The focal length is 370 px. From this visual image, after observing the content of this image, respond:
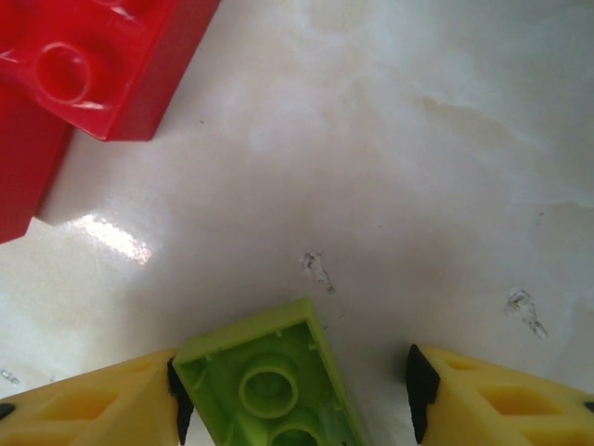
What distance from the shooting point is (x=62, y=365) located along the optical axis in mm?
93

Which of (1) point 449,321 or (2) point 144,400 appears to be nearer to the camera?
(2) point 144,400

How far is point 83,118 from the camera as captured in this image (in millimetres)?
60

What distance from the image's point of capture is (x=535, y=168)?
0.081 meters

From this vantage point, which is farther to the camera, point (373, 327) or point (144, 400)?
point (373, 327)

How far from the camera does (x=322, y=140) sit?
0.263 feet

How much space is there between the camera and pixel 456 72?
7.7 centimetres

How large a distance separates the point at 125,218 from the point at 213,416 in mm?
50

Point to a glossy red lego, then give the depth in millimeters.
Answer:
[83,65], 57 millimeters

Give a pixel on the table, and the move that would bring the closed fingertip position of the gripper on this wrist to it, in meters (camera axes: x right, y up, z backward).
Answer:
(418, 139), offset (0.026, 0.054, 0.013)

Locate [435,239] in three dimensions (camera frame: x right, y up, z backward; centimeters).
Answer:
(3.2, -0.3, -8.5)

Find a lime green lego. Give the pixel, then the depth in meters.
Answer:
[270, 390], 0.085 meters

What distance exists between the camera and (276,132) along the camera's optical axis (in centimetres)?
8.0

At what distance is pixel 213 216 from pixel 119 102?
0.032 metres

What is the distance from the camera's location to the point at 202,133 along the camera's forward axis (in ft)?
0.263

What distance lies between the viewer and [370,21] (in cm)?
7.5

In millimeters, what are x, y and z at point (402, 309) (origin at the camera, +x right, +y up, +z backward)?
(26, -20, -89)

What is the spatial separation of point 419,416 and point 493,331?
2.8cm

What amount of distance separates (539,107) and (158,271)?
0.094 meters
